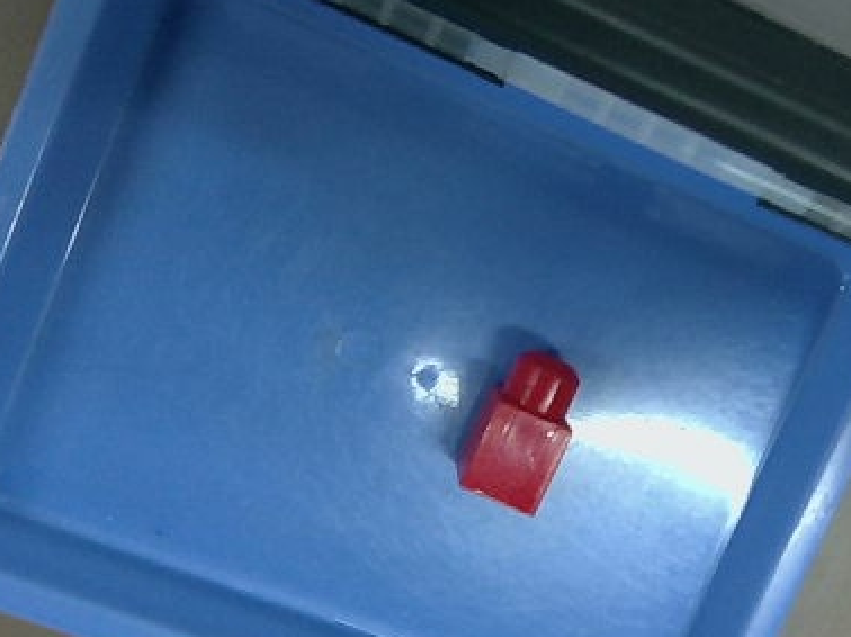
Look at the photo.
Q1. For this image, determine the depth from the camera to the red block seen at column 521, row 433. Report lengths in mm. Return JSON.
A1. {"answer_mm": 390}

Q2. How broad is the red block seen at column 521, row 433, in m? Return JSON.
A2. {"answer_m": 0.036}

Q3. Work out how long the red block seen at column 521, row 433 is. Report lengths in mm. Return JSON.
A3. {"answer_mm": 61}

